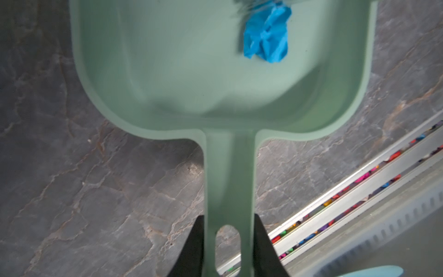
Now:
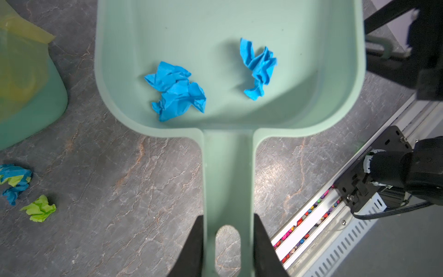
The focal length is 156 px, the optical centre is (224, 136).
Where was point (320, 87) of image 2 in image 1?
moved
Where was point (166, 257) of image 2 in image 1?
[137, 213]
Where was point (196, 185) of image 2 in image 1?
[190, 61]
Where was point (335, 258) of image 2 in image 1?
[426, 207]
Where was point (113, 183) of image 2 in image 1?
out of view
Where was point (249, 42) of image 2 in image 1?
out of view
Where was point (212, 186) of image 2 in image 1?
moved
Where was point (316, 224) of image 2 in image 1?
[420, 159]
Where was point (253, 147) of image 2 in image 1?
moved
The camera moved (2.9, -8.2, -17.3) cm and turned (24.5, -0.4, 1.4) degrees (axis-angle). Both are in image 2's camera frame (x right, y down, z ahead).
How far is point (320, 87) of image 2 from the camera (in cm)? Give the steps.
Same point in image 1: it moved, so can't triangulate
Depth: about 10.6 cm
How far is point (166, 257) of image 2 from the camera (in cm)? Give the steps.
Same point in image 1: (137, 213)
Lens distortion: small, but non-square pixels can throw off triangulation
Depth: about 26.8 cm
